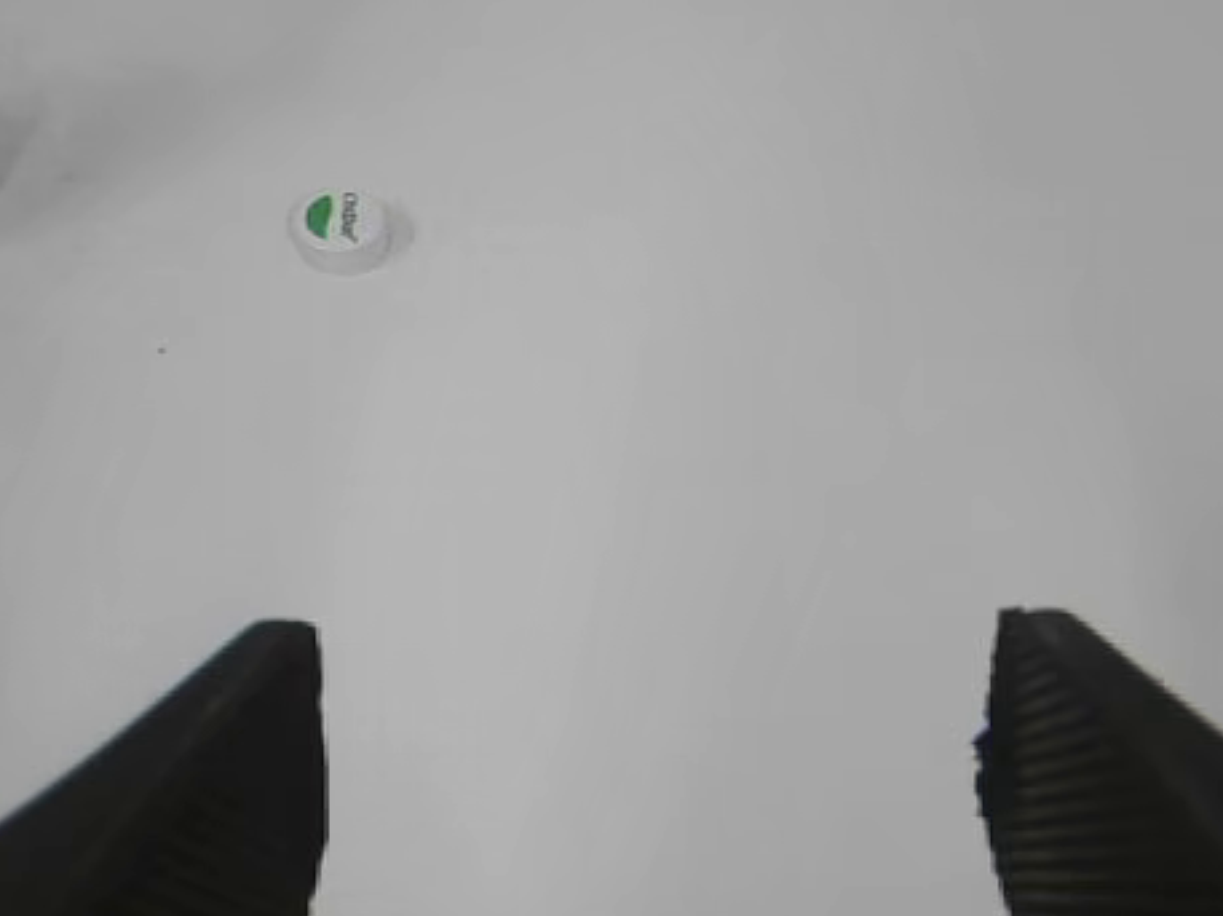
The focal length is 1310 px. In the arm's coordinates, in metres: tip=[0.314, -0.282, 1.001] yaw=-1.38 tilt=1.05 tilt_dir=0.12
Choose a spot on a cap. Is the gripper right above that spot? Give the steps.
Cap: at (343, 226)
Spot straight below the gripper: below the image
Error right in the image ≈ -0.078 m
Error up in the image ≈ 0.283 m
Image right, in the arm's axes = (cos(yaw), sin(yaw)) = (cos(-1.38), sin(-1.38)) = (0.190, -0.982)
Image up, in the arm's axes = (-sin(yaw), cos(yaw)) = (0.982, 0.190)
Move = error right × image right + error up × image up = -0.078 × (0.190, -0.982) + 0.283 × (0.982, 0.190) = (0.263, 0.130) m
Goal = tip + move = (0.314, -0.282) + (0.263, 0.130) = (0.577, -0.152) m
Length of the move = √(0.263² + 0.130²) = 0.293 m
Lined up (within 0.02 m)? 0.293 ≥ 0.02, so no
